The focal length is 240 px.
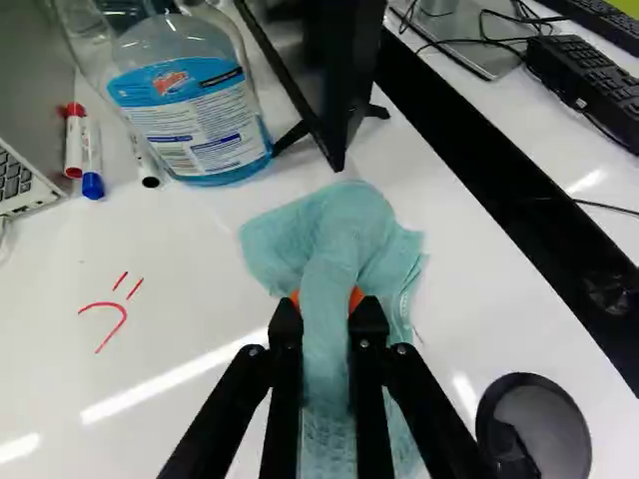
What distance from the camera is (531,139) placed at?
280 mm

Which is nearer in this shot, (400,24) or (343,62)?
(343,62)

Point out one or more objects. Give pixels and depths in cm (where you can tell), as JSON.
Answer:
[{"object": "teal towel", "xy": [344, 235]}, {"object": "black panel", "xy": [338, 90], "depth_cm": 16.4}]

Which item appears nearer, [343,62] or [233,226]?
[343,62]

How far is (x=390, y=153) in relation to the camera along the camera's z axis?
0.279 m

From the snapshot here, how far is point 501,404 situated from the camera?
18.1 cm

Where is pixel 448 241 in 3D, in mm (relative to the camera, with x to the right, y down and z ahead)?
(119, -7, 235)

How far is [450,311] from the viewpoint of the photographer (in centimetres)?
21.0

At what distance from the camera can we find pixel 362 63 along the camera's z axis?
161 millimetres

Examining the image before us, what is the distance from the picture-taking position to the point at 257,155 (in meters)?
0.243

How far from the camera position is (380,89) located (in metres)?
0.326

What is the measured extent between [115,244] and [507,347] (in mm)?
376

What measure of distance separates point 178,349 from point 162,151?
173 millimetres

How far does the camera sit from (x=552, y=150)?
0.274 meters

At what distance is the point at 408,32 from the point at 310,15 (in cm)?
31.3

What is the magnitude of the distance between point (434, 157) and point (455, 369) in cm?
22.2

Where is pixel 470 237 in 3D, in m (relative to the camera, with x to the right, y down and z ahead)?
(0.142, -0.012, 0.237)

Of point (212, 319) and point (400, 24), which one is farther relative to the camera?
point (400, 24)
